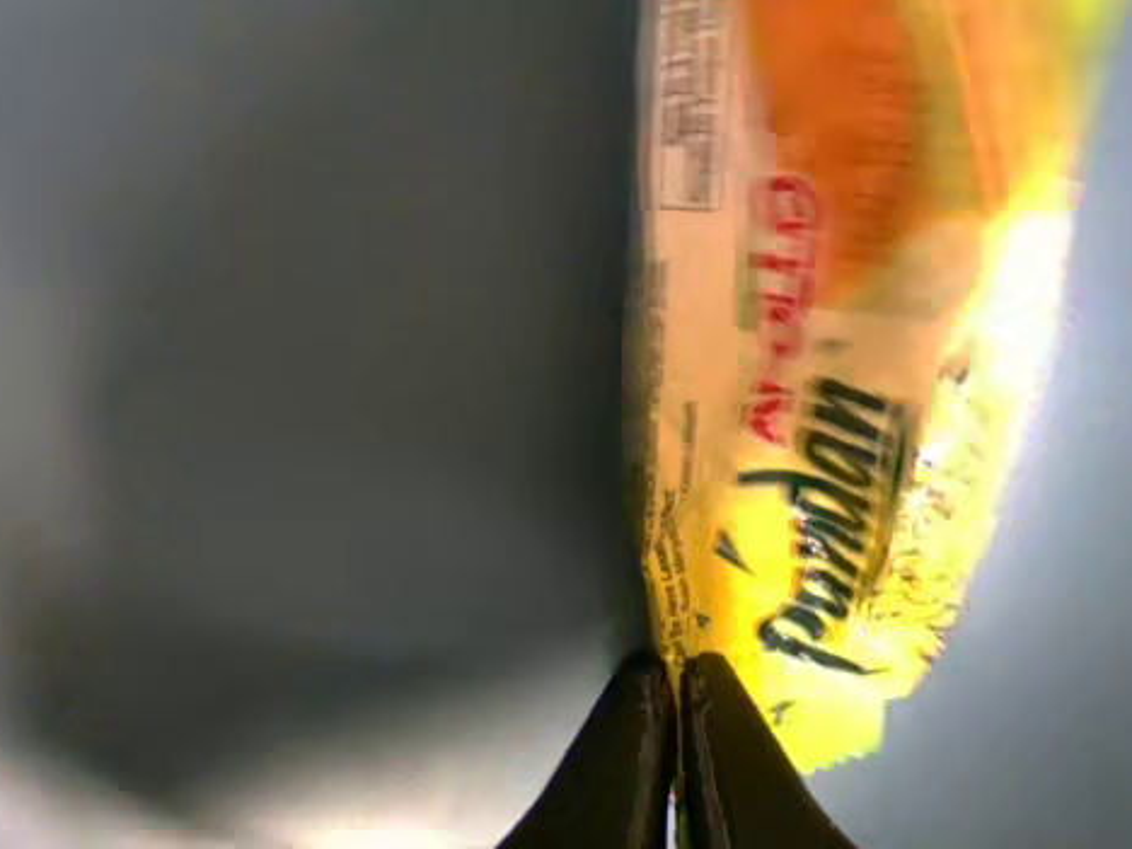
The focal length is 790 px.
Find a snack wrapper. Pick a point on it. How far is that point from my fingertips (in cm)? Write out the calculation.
Where the fingertips would meet: pixel (658, 693), depth ≈ 9.5 cm
Snack wrapper: pixel (862, 124), depth ≈ 7.6 cm
Ahead = object depth - fingertip depth = 7.6 - 9.5 = -1.9 cm
Right of the fingertips ≈ 2.0 cm
Down from the fingertips ≈ -6.2 cm
Straight-line distance = √(ahead² + right² + down²) = √((-1.9)² + 2.0² + (-6.2)²) = 6.8 cm
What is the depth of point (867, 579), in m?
0.089
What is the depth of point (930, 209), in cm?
7.9
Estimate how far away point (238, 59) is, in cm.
7.6
